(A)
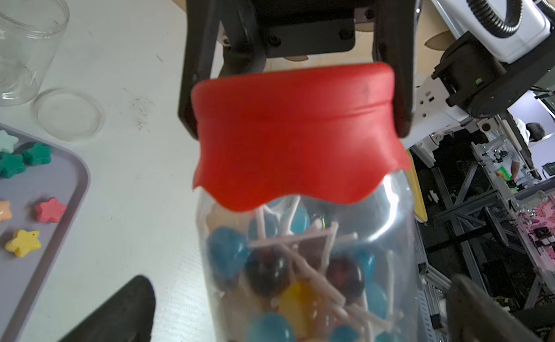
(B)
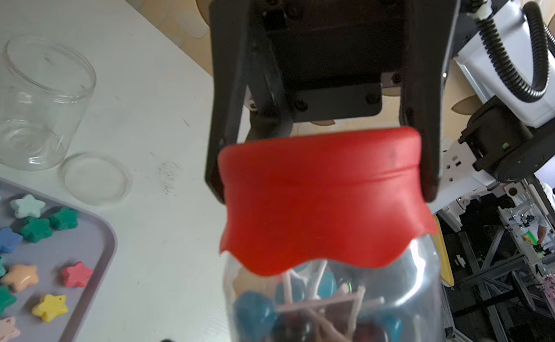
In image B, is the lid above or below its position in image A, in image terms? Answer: below
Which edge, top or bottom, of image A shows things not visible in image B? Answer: bottom
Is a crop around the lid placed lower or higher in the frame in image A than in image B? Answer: higher
